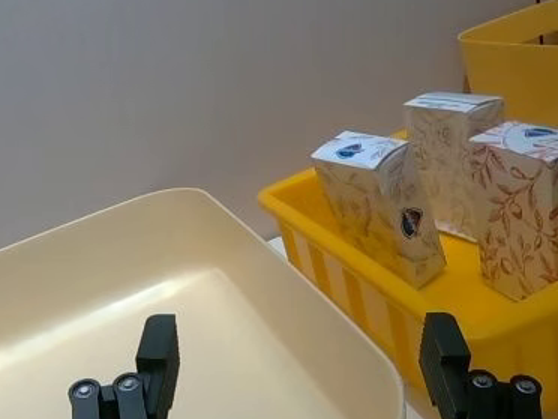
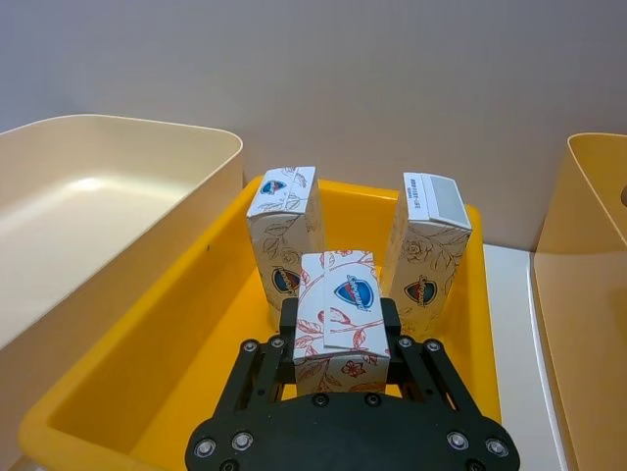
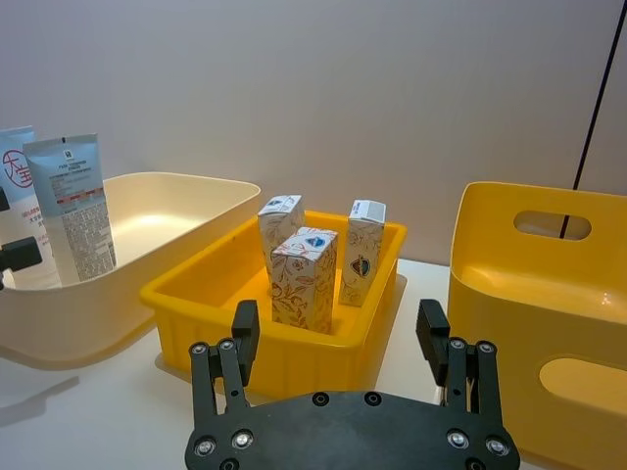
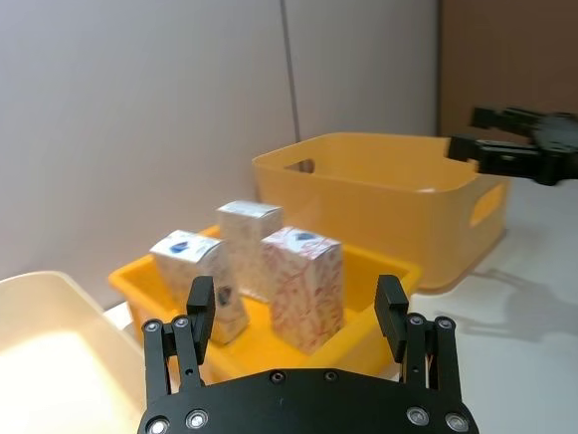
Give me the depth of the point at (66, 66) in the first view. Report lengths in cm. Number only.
42.6
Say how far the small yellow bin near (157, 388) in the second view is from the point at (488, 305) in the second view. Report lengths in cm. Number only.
18.8
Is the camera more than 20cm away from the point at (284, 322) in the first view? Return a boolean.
True
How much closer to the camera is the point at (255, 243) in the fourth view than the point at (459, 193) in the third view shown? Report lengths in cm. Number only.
7.9
